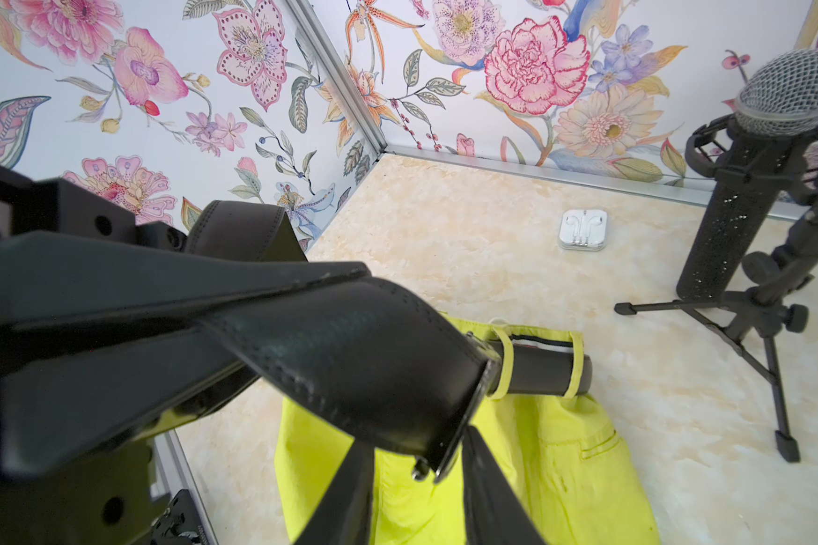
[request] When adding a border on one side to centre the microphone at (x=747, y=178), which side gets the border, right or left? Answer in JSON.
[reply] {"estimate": "right"}
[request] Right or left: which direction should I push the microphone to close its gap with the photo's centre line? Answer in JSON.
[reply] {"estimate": "left"}
